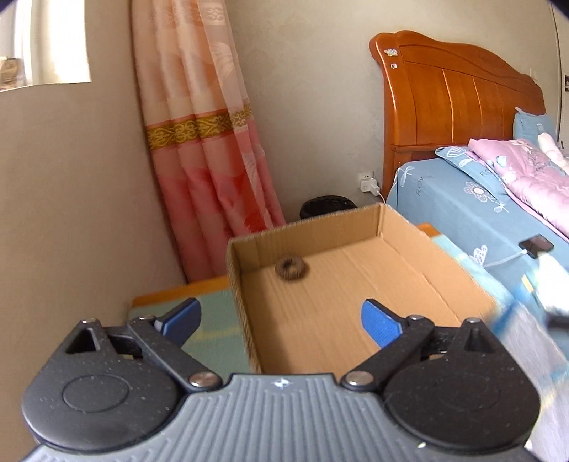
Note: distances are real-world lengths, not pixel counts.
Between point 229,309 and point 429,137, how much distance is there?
3.711ft

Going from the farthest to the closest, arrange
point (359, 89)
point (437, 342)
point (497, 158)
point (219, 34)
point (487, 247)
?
1. point (359, 89)
2. point (497, 158)
3. point (487, 247)
4. point (219, 34)
5. point (437, 342)

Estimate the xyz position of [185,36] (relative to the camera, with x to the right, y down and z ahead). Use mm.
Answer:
(-241, -506, 487)

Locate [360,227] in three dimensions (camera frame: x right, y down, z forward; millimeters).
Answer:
(125, -18, 407)

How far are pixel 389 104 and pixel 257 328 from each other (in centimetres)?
105.5

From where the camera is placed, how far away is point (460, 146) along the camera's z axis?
1.045 m

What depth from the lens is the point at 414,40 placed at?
2.787 ft

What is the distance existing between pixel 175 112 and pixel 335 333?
614mm

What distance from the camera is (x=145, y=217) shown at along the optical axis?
0.540 m

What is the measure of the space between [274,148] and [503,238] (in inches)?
36.53

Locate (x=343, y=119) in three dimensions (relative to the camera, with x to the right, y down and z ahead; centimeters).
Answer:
(27.5, -53.6, 108.3)

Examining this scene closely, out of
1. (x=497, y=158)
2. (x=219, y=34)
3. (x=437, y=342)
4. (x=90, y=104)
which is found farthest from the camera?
(x=497, y=158)

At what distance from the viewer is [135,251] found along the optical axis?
452mm

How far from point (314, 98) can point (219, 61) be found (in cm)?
55.0

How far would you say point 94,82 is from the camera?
31.5cm

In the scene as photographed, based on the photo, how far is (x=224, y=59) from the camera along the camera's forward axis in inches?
22.83

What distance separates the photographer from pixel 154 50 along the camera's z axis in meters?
0.490

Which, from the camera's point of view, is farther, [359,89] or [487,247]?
[359,89]

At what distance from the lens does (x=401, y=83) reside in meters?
0.897

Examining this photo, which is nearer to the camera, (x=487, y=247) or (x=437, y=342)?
(x=437, y=342)

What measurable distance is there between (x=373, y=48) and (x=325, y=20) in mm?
243

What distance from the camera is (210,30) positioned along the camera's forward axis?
51.3 cm

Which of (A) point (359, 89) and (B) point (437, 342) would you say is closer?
(B) point (437, 342)
